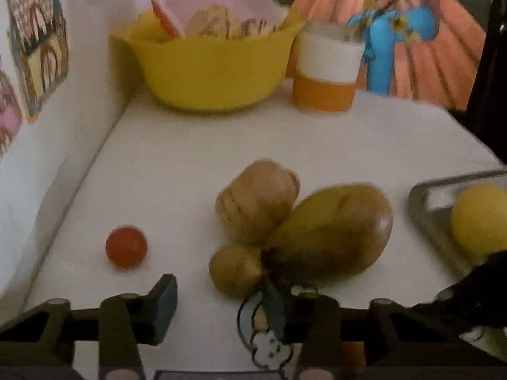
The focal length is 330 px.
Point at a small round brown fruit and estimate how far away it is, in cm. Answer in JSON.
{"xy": [237, 271], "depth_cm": 15.9}
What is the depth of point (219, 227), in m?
0.213
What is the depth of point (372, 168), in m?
0.279
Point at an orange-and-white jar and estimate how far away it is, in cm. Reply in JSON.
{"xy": [326, 70], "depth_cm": 33.5}
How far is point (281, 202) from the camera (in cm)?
17.5
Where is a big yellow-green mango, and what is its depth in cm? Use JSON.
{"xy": [332, 233], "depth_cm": 15.1}
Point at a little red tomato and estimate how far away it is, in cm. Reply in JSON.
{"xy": [125, 247], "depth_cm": 17.5}
